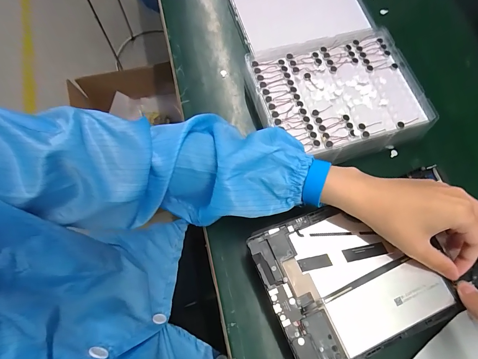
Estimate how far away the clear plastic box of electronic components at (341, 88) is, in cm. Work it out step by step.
Edges: (258, 117), (420, 86)
Real size ~ 23.2 cm
Size in pixels = sqrt((420 - 258)**2 + (117 - 86)**2) = 165 px
Focal length ~ 290 px
Depth = focal length * real size / size in pixels = 290 * 23.2 / 165 = 40.8 cm
